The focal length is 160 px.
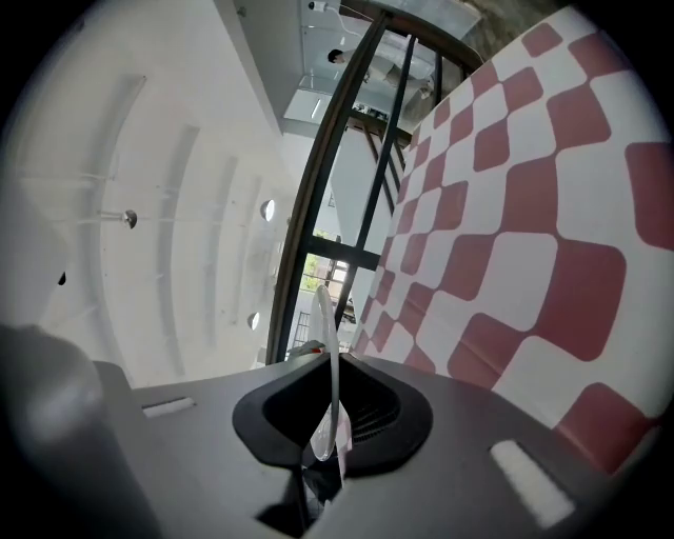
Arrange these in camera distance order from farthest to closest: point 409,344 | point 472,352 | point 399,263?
point 399,263 > point 409,344 > point 472,352

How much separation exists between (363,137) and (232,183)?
10.997 ft

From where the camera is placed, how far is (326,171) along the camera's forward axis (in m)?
0.45

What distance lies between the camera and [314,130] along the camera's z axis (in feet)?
7.70

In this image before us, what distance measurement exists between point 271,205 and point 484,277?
3802 mm

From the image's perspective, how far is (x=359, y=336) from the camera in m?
0.44

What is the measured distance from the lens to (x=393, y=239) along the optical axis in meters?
0.39

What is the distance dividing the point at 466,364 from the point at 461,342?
2.6 cm

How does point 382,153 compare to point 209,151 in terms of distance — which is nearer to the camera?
point 382,153

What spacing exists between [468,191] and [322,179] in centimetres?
39.5

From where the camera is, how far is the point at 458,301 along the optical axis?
0.17 meters

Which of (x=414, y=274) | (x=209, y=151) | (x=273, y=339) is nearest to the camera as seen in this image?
(x=414, y=274)

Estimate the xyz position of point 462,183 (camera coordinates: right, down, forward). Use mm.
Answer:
(189, -134, 187)

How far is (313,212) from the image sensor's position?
0.47 m

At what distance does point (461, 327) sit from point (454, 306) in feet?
0.10

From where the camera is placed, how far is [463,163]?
0.602ft

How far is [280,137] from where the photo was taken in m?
2.32

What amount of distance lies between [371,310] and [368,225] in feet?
0.88

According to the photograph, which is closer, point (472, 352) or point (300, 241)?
point (472, 352)

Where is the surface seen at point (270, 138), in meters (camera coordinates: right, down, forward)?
(-1.256, -2.485, 2.319)

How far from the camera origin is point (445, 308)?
0.19 metres

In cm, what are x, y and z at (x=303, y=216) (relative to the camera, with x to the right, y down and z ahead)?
(-10.2, -16.7, 45.7)

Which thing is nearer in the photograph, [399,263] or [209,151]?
[399,263]
